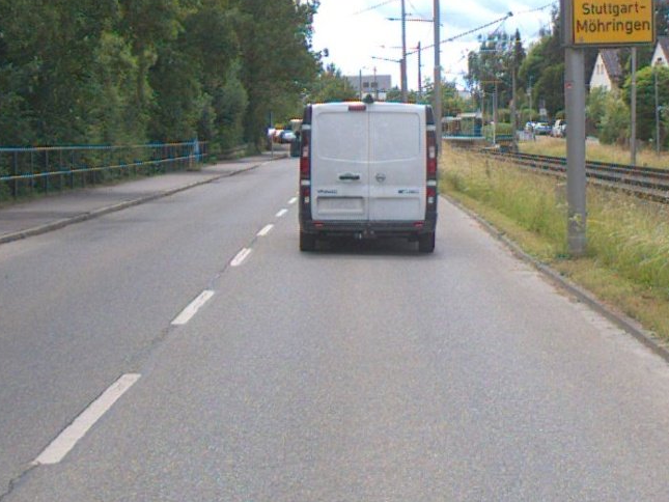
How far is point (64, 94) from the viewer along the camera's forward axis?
1707 inches

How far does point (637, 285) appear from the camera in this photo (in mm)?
15690

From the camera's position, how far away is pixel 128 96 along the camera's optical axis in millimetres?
56026

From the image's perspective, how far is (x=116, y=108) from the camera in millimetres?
54051

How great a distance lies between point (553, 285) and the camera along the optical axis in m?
17.8

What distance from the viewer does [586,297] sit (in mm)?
16329

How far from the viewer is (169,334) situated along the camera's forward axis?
13.4 metres

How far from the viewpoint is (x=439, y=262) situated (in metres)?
20.5

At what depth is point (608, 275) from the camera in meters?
17.2

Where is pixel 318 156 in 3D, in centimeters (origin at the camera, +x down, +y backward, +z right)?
(-115, -2134, -19)

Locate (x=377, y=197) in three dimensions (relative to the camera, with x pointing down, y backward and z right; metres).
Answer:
(-0.65, -21.33, 0.54)

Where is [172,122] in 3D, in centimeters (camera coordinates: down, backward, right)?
(-548, -7483, -719)
